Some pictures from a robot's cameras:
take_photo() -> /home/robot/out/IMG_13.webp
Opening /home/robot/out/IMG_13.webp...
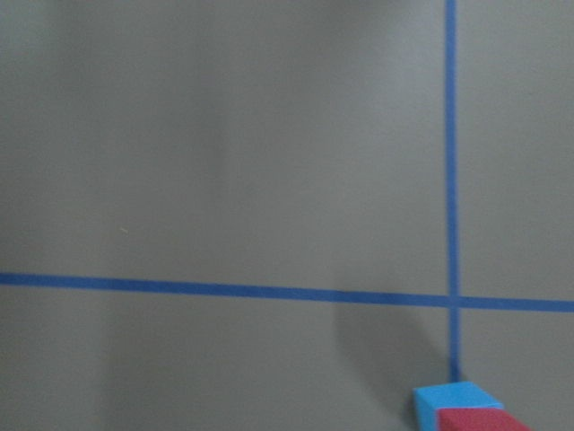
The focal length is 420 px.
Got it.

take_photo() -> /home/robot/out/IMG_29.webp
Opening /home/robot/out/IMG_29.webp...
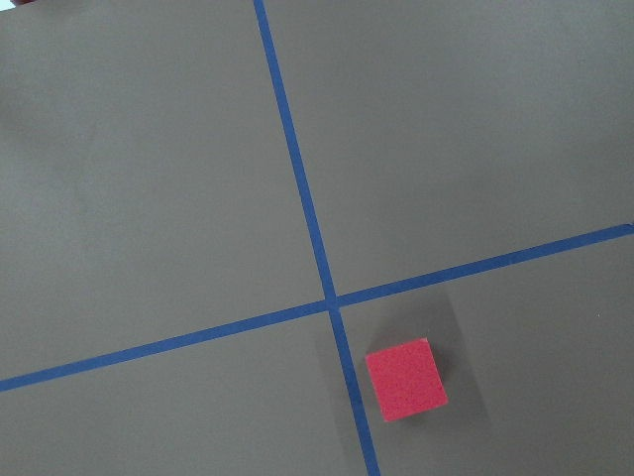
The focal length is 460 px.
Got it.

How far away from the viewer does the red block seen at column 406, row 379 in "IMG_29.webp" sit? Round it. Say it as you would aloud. fourteen inches
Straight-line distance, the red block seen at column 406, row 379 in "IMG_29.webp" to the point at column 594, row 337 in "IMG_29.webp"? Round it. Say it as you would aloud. seven inches
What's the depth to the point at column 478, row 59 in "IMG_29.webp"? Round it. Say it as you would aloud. seventeen inches
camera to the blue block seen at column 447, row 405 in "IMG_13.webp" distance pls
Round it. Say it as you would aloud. thirteen inches
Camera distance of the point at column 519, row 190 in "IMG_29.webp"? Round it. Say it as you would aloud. sixteen inches
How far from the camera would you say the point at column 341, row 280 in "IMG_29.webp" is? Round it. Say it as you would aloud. sixteen inches
